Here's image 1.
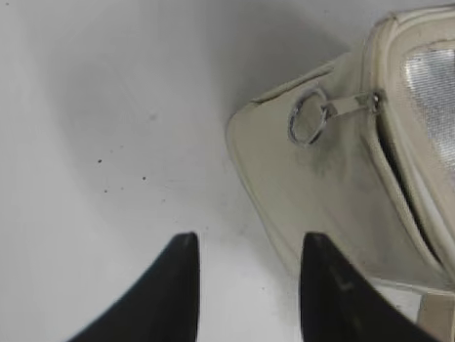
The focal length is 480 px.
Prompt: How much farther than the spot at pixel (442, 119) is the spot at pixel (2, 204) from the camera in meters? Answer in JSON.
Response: {"value_m": 0.044}

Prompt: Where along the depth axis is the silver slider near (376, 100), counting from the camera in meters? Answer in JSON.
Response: {"value_m": 0.195}

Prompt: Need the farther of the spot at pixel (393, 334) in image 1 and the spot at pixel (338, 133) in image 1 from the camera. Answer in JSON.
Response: {"value": "spot at pixel (338, 133) in image 1"}

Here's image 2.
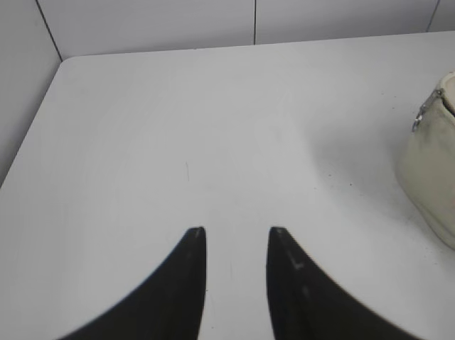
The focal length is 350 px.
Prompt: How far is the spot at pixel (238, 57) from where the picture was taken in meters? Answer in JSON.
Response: {"value_m": 0.677}

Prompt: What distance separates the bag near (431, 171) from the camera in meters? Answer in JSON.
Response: {"value_m": 0.376}

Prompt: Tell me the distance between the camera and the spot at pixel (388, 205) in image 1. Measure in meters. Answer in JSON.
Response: {"value_m": 0.206}

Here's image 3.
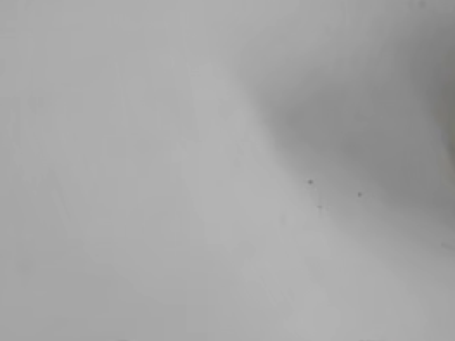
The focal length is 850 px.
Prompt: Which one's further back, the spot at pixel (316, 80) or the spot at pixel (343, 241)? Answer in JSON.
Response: {"value": "spot at pixel (316, 80)"}

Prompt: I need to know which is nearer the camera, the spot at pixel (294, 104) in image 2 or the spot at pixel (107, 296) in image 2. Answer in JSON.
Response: {"value": "spot at pixel (107, 296) in image 2"}

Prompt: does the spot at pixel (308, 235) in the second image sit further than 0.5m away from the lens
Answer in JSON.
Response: {"value": false}

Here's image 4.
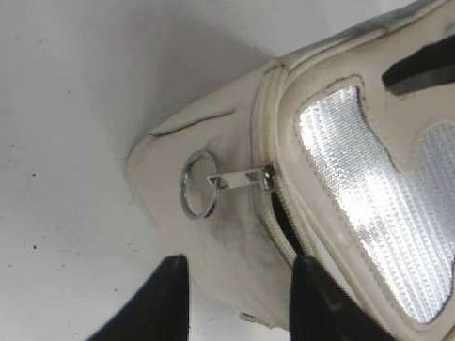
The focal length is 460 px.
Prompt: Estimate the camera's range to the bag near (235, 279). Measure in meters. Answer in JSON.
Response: {"value_m": 0.219}

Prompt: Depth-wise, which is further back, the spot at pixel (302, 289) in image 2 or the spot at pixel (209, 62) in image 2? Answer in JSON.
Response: {"value": "spot at pixel (209, 62) in image 2"}

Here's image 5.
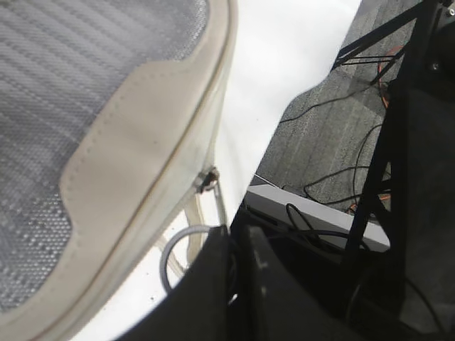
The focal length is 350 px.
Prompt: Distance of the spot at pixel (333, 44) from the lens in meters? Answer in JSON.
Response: {"value_m": 0.340}

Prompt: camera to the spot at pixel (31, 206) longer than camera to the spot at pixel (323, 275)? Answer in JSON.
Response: {"value": false}

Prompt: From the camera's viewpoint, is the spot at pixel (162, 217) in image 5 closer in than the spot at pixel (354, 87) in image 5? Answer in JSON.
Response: {"value": true}

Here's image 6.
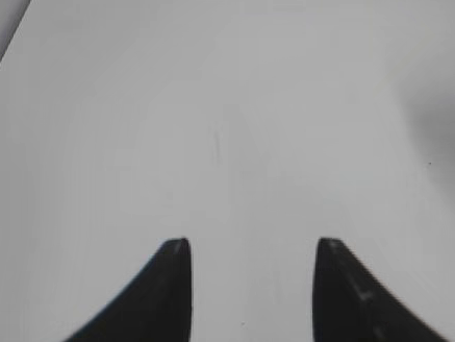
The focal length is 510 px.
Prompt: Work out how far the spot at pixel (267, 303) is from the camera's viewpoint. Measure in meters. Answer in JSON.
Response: {"value_m": 0.377}

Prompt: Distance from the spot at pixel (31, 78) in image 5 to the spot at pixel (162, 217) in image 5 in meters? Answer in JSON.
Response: {"value_m": 0.063}

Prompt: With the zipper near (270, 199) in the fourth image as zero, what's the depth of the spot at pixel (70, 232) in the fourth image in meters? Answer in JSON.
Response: {"value_m": 0.093}

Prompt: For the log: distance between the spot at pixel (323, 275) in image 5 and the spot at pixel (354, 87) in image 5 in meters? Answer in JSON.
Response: {"value_m": 0.980}

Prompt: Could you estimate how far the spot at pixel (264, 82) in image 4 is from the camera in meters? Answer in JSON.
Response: {"value_m": 0.170}

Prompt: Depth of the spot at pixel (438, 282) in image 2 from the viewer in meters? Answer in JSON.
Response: {"value_m": 0.360}

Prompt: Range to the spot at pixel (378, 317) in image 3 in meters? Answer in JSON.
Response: {"value_m": 0.416}

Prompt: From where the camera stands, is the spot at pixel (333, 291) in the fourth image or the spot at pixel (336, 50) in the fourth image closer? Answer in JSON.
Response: {"value": "spot at pixel (333, 291) in the fourth image"}

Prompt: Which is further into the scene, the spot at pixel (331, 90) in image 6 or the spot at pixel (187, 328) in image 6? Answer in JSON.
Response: {"value": "spot at pixel (331, 90) in image 6"}

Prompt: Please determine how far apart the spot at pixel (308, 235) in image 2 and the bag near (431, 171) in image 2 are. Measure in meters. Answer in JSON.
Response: {"value_m": 0.147}

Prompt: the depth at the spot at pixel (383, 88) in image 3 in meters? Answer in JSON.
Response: {"value_m": 0.531}

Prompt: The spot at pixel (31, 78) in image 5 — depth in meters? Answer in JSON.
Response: {"value_m": 0.114}

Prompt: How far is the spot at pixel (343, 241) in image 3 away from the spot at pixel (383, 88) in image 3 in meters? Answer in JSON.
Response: {"value_m": 0.126}

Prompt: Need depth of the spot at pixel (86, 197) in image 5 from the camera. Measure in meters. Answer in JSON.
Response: {"value_m": 0.115}

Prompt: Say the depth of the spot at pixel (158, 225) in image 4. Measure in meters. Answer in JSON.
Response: {"value_m": 0.274}

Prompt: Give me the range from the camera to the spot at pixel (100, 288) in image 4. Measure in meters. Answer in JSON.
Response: {"value_m": 0.266}

